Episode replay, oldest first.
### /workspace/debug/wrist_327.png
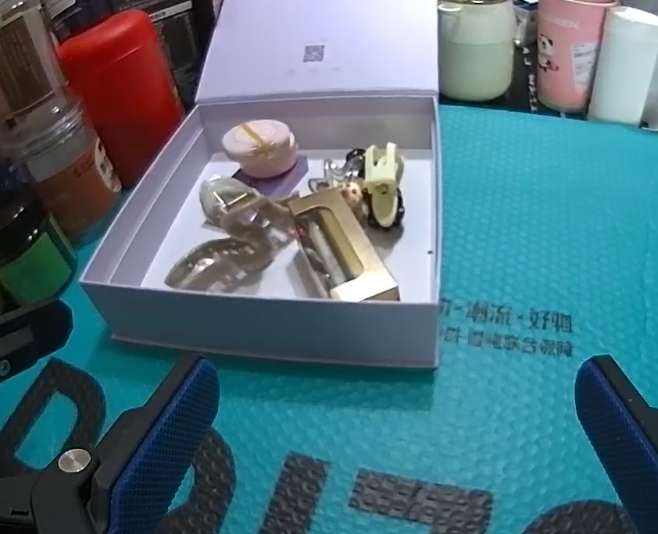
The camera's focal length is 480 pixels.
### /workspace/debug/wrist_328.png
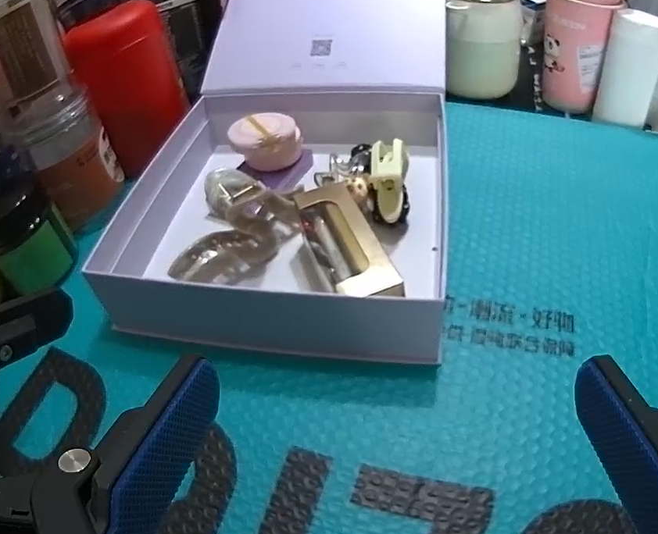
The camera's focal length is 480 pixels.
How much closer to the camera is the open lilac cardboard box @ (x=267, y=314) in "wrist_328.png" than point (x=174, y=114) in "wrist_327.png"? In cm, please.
16.4 centimetres
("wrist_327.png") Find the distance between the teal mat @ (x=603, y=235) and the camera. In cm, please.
approximately 31.6 centimetres
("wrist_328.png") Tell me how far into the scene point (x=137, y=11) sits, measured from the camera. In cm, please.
approximately 35.6 centimetres
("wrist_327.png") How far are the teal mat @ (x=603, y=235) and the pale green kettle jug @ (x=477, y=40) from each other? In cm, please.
approximately 23.1 centimetres
